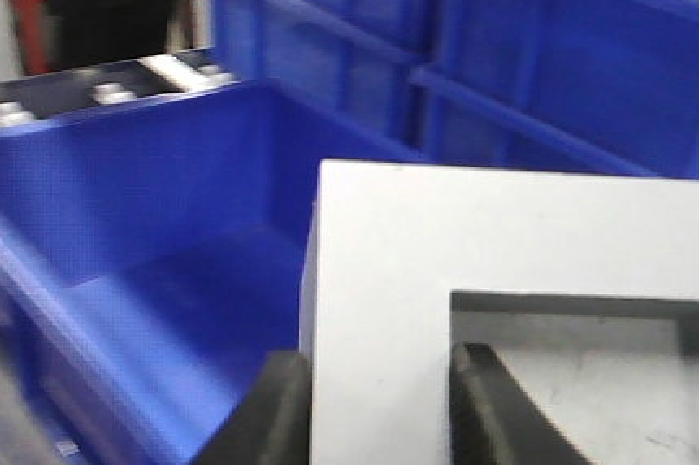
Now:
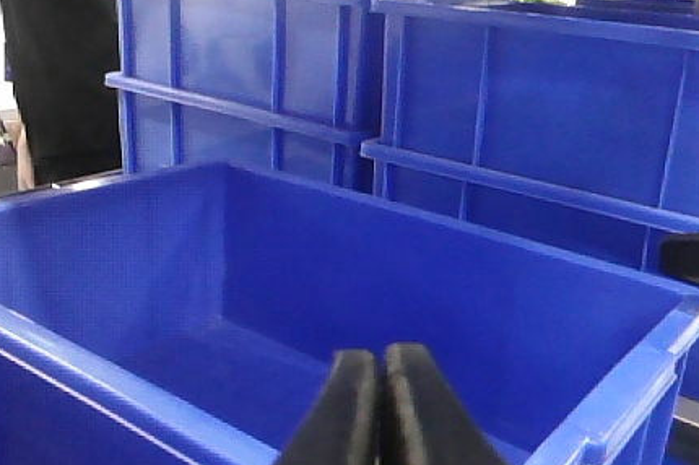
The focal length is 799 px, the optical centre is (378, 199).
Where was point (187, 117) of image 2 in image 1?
[268, 9]
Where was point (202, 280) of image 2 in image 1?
[245, 190]
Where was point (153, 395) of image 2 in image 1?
[114, 360]
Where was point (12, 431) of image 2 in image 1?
[34, 340]
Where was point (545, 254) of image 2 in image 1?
hidden
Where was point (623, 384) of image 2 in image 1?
hidden
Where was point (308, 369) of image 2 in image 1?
hidden
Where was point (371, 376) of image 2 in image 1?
on the gripper
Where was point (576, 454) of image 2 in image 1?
out of view
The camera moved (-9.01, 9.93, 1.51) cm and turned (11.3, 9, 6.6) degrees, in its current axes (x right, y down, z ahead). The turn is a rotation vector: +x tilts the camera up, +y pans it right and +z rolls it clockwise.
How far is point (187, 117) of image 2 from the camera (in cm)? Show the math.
In image 1: (268, 9)
Lens distortion: small
With the camera's turn undone = (268, 9) rotated by (-11.3, -9, -6.6) degrees = (128, 187)
Disparity in y = 187 - 117 = 70 px
Pixels from centre = 187 - 199 = -12 px
Depth = (focal length * move down - pixels from centre * move ahead) / disparity = (799 * 9.93 - (-12) * 1.51) / 70 = (7934.07 - (-18.12)) / 70 = 7952.19 / 70 = 113.6 cm
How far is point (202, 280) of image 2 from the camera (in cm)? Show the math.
In image 1: (245, 190)
Lens distortion: small
With the camera's turn undone = (245, 190) rotated by (-11.3, -9, -6.6) degrees = (117, 376)
Disparity in y = 376 - 280 = 96 px
Pixels from centre = 376 - 199 = 177 px
Depth = (focal length * move down - pixels from centre * move ahead) / disparity = (799 * 9.93 - 177 * 1.51) / 96 = (7934.07 - 267.27) / 96 = 7666.8 / 96 = 79.9 cm
